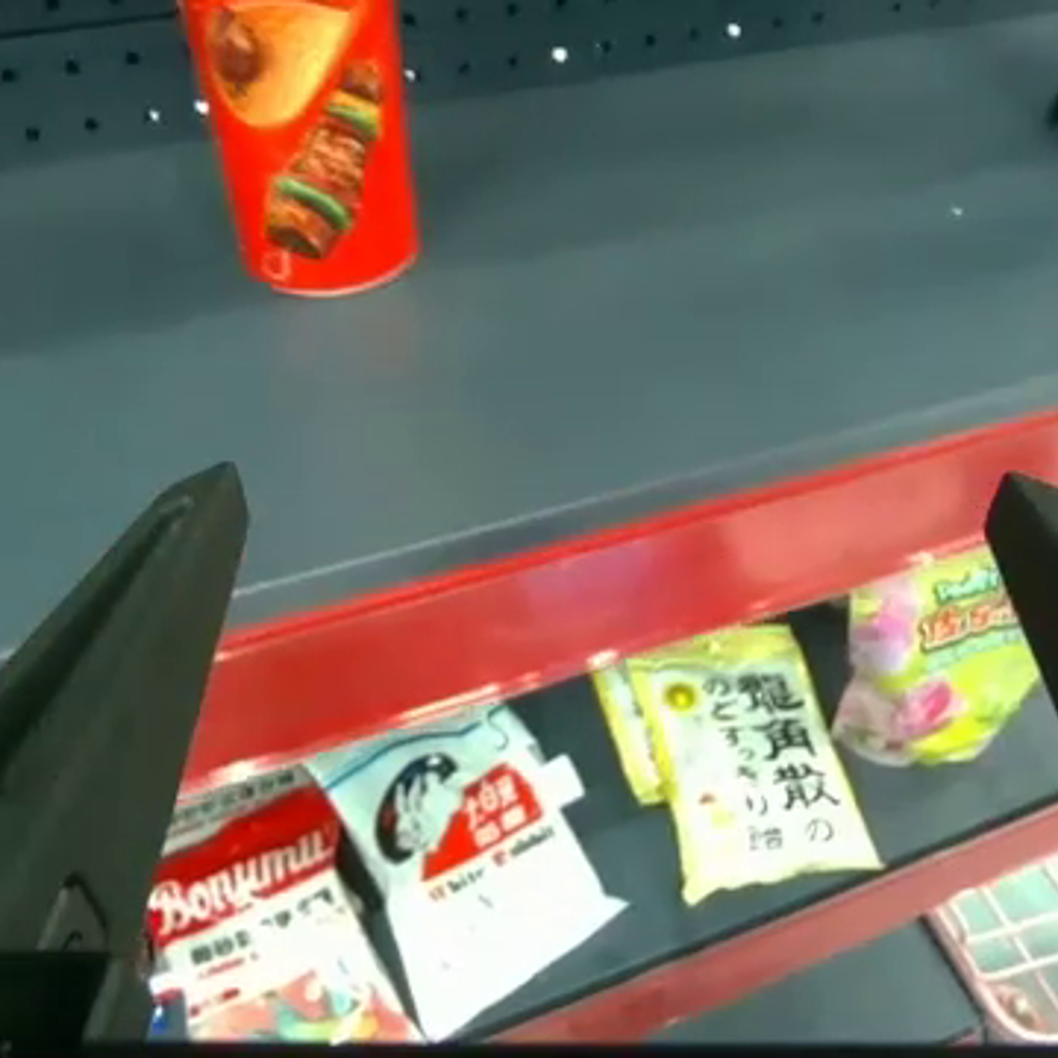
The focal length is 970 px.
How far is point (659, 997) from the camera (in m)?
0.59
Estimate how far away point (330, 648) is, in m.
0.25
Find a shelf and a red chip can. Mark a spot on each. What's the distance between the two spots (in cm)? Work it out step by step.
Shelf: pixel (730, 324), depth ≈ 33.2 cm
Red chip can: pixel (304, 133), depth ≈ 30.5 cm
Offset in the image plane ≈ 15.0 cm
Depth offset = 33.2 - 30.5 = 2.7 cm
Distance = sqrt(offset in the image plane^2 + depth offset^2) = sqrt(15.0^2 + 2.7^2) = 15.2 cm
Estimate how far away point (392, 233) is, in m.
0.34
